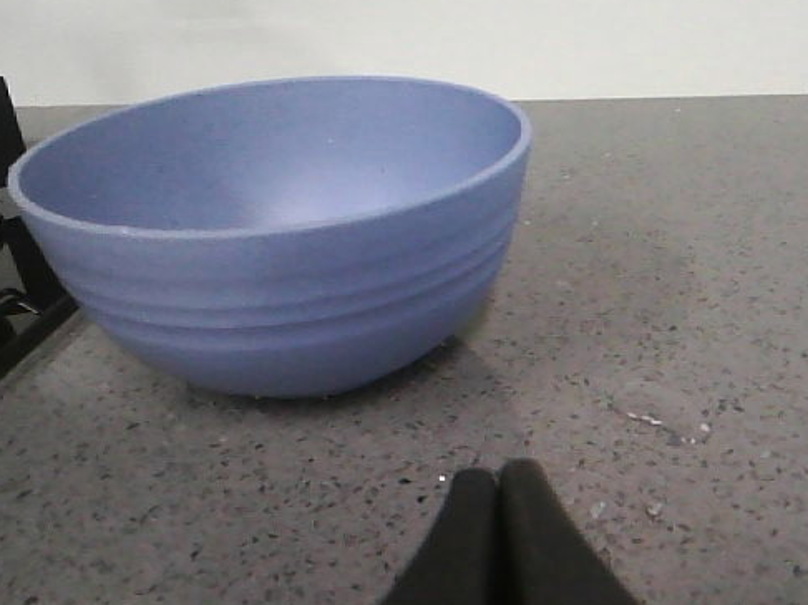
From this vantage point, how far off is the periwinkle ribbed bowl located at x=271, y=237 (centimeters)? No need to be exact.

Close to 18 centimeters.

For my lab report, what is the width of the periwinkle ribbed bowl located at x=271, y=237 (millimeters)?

Maybe 122 millimeters.

